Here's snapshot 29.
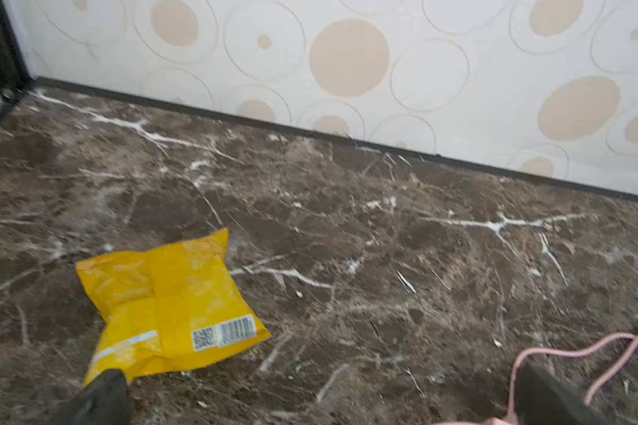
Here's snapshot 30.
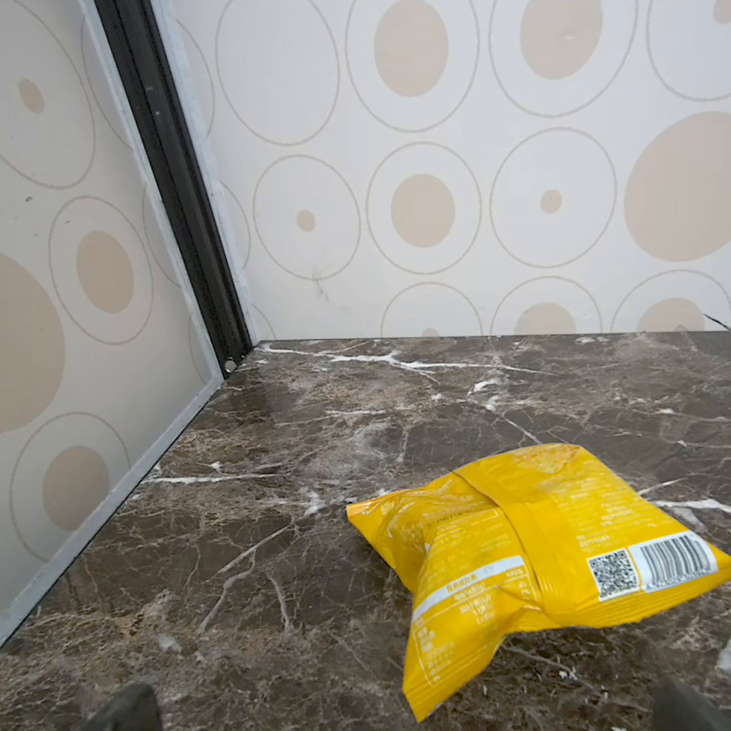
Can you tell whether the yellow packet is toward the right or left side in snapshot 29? Left.
